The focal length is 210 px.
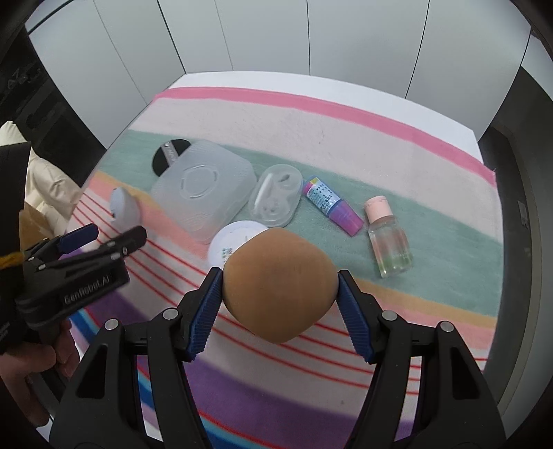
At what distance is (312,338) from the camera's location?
13.5 cm

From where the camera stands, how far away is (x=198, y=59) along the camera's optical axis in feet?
3.268

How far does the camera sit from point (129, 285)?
0.164m

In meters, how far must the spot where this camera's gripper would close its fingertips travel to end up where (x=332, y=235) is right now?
0.061

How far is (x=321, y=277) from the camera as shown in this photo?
0.338 ft

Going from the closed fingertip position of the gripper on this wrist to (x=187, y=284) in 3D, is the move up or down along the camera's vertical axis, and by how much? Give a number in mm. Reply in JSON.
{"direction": "down", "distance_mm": 20}

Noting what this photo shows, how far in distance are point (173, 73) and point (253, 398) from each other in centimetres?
159.2

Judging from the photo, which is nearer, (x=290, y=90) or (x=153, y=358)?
(x=153, y=358)

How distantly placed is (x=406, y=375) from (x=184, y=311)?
0.272 feet

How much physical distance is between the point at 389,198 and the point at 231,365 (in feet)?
0.635

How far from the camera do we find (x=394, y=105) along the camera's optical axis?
0.231 m

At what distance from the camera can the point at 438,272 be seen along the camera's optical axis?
141mm

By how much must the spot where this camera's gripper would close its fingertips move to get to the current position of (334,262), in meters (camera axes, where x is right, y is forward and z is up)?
(0.043, 0.029, 0.002)

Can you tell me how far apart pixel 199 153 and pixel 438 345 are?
0.218 meters

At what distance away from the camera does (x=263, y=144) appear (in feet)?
0.708

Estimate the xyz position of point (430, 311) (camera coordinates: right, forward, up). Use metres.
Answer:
(0.126, 0.129, -0.078)

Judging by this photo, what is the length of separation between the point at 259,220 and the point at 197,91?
26.8 centimetres

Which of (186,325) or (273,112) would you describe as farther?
(273,112)

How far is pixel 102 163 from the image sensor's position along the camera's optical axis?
0.246 meters

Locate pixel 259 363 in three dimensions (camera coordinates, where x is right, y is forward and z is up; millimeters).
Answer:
(-14, 130, -109)

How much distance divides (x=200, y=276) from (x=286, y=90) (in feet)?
0.841

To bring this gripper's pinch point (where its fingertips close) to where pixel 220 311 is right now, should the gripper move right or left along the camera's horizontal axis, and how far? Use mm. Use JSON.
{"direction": "left", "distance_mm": 45}

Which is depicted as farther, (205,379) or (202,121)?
(202,121)

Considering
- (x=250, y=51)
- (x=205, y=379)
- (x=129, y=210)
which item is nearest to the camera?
(x=205, y=379)

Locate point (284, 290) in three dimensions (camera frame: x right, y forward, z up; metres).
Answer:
(0.003, 0.100, -0.036)

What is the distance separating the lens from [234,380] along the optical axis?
125 mm

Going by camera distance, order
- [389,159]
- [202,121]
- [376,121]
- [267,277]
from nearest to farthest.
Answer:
[267,277]
[389,159]
[376,121]
[202,121]
